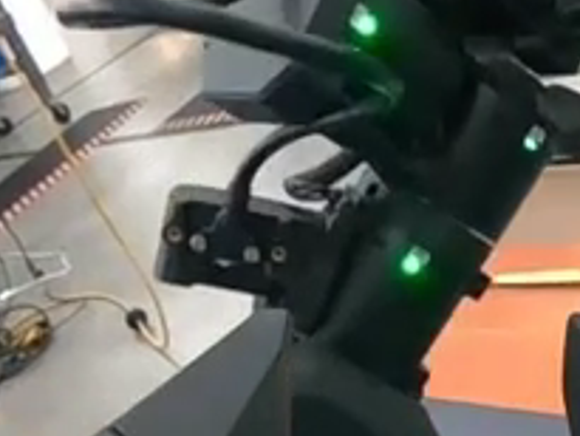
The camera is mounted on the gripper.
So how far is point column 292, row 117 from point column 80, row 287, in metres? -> roughly 3.11 m
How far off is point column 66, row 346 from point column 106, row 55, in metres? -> roughly 3.69 m
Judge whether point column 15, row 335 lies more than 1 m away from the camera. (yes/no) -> yes
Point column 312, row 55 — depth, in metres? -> roughly 0.27 m
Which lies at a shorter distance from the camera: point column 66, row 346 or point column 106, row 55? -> point column 66, row 346
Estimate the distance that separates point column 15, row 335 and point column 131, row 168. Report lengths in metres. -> roughly 1.27 m
